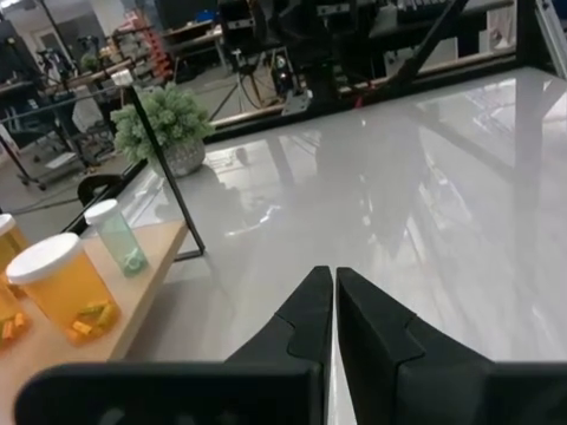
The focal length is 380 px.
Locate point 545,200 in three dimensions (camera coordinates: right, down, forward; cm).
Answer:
(21.6, -1.0, 30.5)

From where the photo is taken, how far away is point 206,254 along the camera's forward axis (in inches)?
15.23

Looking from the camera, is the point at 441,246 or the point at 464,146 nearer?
the point at 441,246

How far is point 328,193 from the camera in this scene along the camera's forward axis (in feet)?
1.358

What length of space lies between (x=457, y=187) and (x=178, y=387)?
14.51 inches

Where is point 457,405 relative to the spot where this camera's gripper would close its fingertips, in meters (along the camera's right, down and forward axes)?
(0.004, 0.000, -0.069)

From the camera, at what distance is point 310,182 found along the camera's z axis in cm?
44.4

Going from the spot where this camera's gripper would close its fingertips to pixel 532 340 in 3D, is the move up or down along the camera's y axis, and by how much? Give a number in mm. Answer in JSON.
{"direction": "down", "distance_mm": 54}

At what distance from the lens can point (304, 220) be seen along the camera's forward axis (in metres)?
0.387

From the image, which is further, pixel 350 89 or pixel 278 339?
pixel 350 89

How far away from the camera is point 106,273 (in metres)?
0.334

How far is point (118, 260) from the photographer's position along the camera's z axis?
0.324 m

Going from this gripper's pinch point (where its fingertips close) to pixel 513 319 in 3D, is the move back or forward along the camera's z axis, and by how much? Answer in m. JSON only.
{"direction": "forward", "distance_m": 0.119}

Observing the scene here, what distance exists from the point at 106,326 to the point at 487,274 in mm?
268

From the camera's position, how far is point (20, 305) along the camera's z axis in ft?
1.006

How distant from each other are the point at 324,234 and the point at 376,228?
0.048 meters

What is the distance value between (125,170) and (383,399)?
654 millimetres

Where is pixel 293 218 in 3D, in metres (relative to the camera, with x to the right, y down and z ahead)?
(0.011, 0.007, 0.392)

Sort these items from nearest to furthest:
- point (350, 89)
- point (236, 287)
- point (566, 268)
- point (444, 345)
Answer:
point (444, 345) → point (566, 268) → point (236, 287) → point (350, 89)

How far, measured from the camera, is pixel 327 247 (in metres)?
0.340

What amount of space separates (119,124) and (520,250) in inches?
21.12

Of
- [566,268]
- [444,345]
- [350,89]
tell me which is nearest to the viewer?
[444,345]

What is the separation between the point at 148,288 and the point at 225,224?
0.444ft

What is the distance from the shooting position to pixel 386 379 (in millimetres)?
61

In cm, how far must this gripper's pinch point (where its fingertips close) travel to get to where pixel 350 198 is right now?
29.2

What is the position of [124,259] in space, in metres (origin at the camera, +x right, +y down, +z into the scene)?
(-0.132, 0.039, 0.323)
